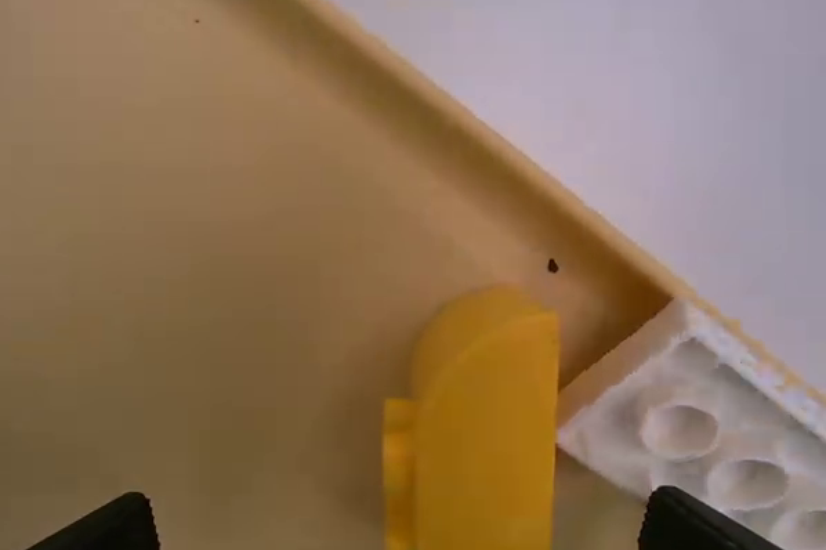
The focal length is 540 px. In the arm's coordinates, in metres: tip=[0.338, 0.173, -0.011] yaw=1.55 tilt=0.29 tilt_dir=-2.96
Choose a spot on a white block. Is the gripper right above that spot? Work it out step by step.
White block: at (691, 389)
Spot straight below the gripper: (401, 520)
Offset right in the picture ≈ 0.050 m
Offset up in the picture ≈ 0.023 m
Picture right, in the arm's axes = (cos(yaw), sin(yaw)) = (cos(1.55), sin(1.55)) = (0.021, 1.000)
Picture up, in the arm's axes = (-sin(yaw), cos(yaw)) = (-1.000, 0.021)
Move = offset right × picture right + offset up × picture up = 0.050 × (0.021, 1.000) + 0.023 × (-1.000, 0.021) = (-0.022, 0.050) m
Goal = tip + move = (0.338, 0.173) + (-0.022, 0.050) = (0.316, 0.223) m
Distance to move = √((-0.022)² + 0.050²) = 0.055 m
Lined up (within 0.02 m)? 0.055 ≥ 0.02, so no
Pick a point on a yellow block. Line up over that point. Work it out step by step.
Yellow block: at (484, 487)
Spot straight below the gripper: (401, 520)
Offset right in the picture ≈ 0.014 m
Offset up in the picture ≈ 0.014 m
Picture right, in the arm's axes = (cos(yaw), sin(yaw)) = (cos(1.55), sin(1.55)) = (0.021, 1.000)
Picture up, in the arm's axes = (-sin(yaw), cos(yaw)) = (-1.000, 0.021)
Move = offset right × picture right + offset up × picture up = 0.014 × (0.021, 1.000) + 0.014 × (-1.000, 0.021) = (-0.014, 0.014) m
Goal = tip + move = (0.338, 0.173) + (-0.014, 0.014) = (0.324, 0.187) m
Distance to move = √((-0.014)² + 0.014²) = 0.01980 m
Lined up already (within 0.02 m)? 0.01980 < 0.02, so yes
